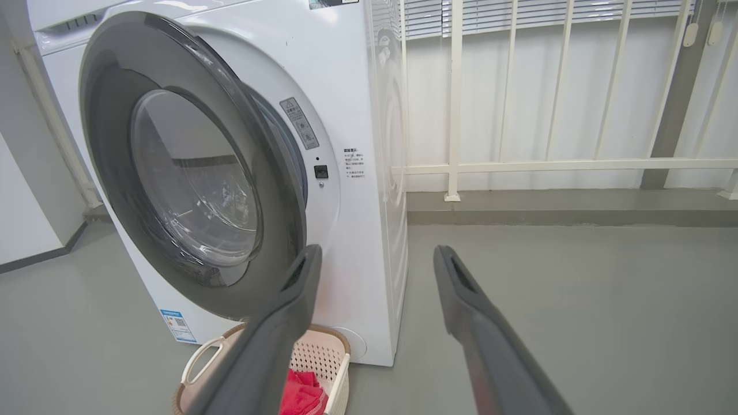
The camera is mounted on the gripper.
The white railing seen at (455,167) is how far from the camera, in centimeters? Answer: 130.4 cm
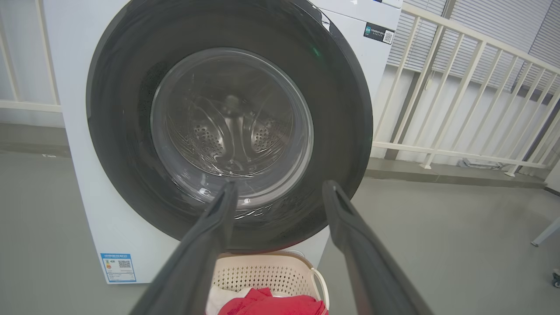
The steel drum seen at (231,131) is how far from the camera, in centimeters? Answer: 46.5 cm
